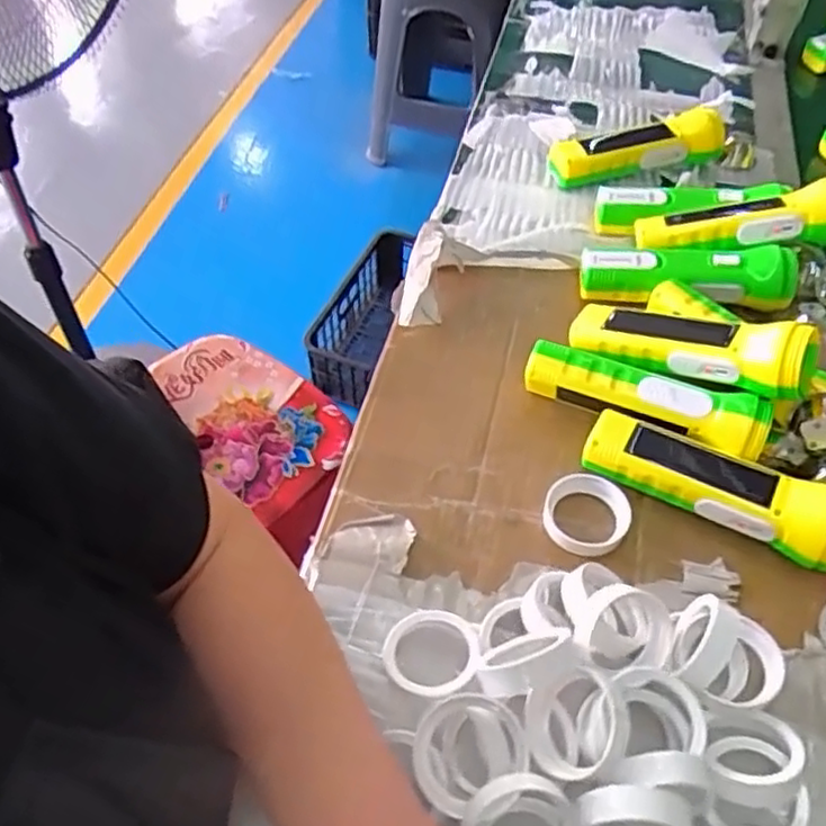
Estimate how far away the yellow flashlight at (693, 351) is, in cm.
53.0
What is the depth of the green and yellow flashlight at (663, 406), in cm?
52.4
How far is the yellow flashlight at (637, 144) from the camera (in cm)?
71.0
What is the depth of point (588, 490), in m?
0.48
